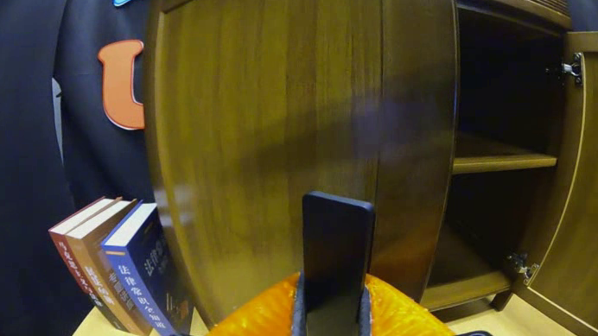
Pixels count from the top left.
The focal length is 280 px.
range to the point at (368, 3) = 0.111 m
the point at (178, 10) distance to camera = 0.177 m
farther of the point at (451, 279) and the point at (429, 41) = the point at (451, 279)
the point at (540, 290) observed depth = 0.273 m
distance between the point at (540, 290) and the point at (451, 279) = 0.170 m
